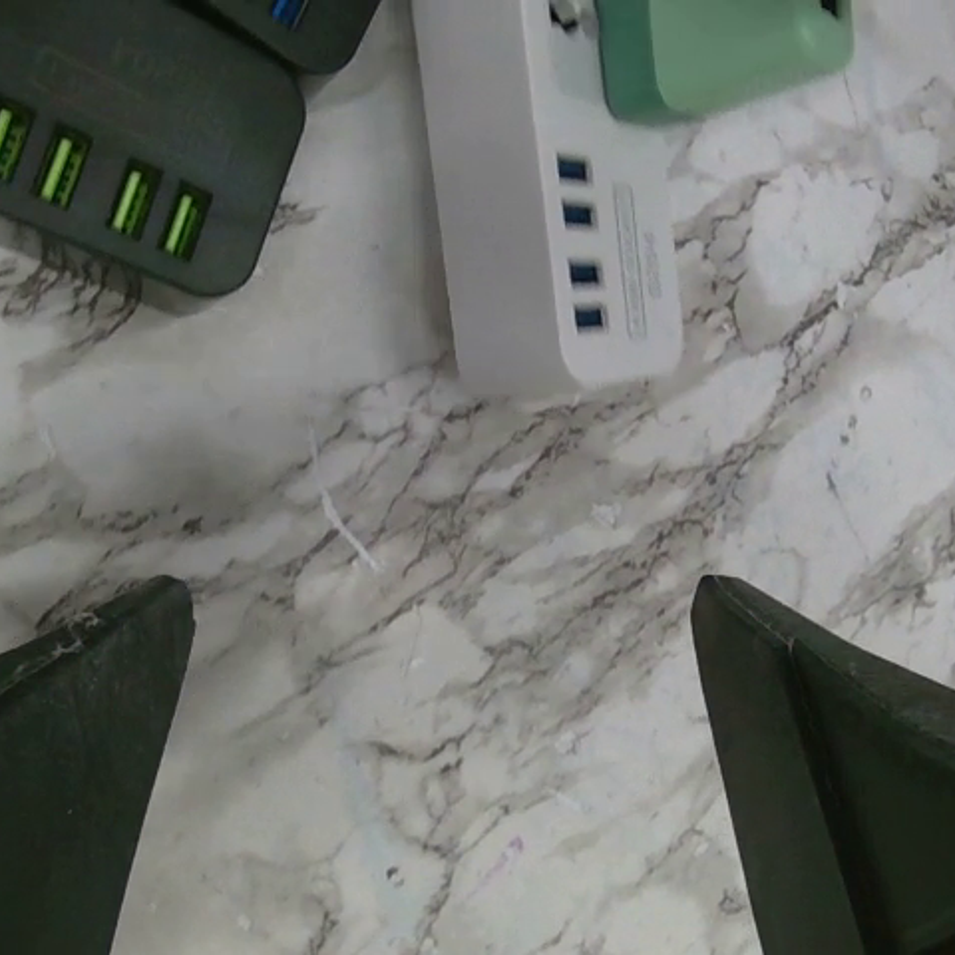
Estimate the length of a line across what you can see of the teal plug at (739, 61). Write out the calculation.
Physical span ≈ 4.9 cm
Edges: (603, 61), (850, 61)
Span in pixels = 850 - 603 = 247 px
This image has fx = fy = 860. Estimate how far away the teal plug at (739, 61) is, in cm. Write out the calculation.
Distance from the camera = focal length * physical span / span in pixels = 860 * 4.9 / 247 = 17.1 cm
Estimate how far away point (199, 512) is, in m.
0.196
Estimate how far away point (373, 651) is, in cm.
22.1
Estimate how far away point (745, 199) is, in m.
0.270
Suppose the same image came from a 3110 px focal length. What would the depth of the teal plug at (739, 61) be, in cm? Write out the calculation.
Distance from the camera = focal length * physical span / span in pixels = 3110 * 4.9 / 247 = 61.7 cm
